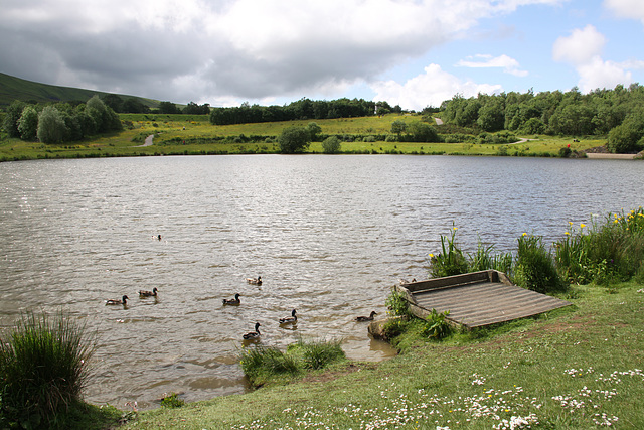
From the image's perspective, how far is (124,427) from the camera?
721cm

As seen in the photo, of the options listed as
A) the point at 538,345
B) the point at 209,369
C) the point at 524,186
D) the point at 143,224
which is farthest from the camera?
the point at 524,186

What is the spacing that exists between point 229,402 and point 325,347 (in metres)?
3.01

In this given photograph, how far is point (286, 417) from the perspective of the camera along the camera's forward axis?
7.06 metres

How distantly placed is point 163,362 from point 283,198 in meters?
33.8

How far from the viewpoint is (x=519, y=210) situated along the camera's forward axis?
36.1m

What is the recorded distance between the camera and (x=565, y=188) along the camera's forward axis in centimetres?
5228

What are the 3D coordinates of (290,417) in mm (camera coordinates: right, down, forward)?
(-545, 3481, 7031)

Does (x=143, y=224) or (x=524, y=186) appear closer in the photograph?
(x=143, y=224)

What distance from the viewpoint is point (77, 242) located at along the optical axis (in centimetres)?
2548

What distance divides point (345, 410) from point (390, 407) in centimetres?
77

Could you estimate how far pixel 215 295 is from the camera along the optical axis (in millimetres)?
16984

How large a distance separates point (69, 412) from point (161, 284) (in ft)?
37.9

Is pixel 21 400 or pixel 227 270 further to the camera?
pixel 227 270

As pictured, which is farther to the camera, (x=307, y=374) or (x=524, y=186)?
(x=524, y=186)

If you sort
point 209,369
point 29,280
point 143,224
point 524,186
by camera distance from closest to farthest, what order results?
point 209,369 → point 29,280 → point 143,224 → point 524,186

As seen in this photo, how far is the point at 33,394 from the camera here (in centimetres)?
680

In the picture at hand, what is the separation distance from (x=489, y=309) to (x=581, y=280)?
5726 mm

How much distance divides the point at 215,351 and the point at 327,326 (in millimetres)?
3768

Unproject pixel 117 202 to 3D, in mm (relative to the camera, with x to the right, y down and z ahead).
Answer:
(-20534, -1211, 40969)

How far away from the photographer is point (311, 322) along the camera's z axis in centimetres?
1420

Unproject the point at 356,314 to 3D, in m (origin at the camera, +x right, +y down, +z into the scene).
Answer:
(1.26, 3.61, 14.81)

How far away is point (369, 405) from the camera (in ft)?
23.4
